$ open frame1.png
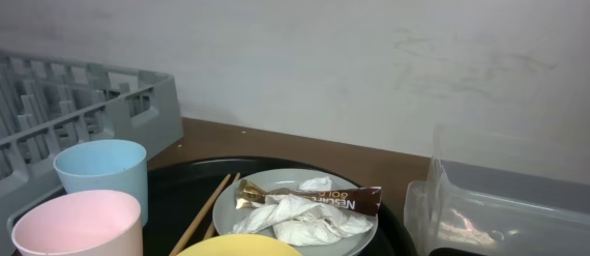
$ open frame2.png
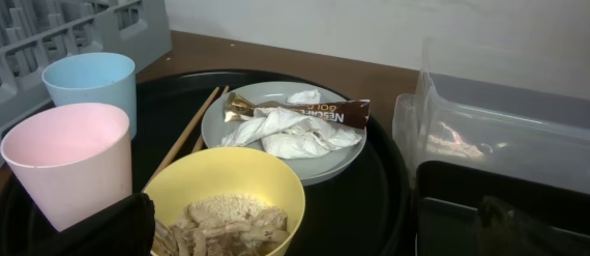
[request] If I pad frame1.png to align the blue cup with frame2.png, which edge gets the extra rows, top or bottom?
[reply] bottom
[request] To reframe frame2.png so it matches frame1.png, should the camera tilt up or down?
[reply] up
